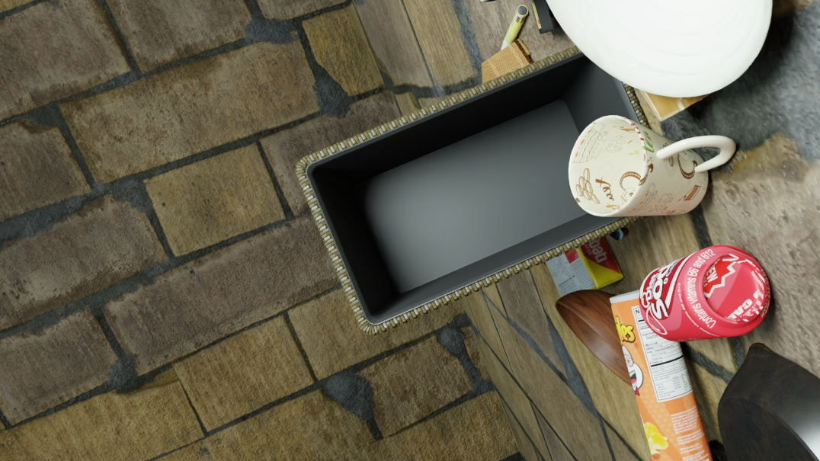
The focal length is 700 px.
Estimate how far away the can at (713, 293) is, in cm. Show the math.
Opposite edges: (639, 294), (771, 294)
Real span ~ 11.7 cm
Apparent span = 771 - 639 = 132 px
Depth = focal length * real span / apparent span = 700 * 11.7 / 132 = 62.0 cm
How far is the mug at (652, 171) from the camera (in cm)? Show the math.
Opposite edges: (569, 158), (708, 185)
Real span ~ 11.5 cm
Apparent span = sqrt((708 - 569)**2 + (185 - 158)**2) = 142 px
Depth = focal length * real span / apparent span = 700 * 11.5 / 142 = 56.7 cm
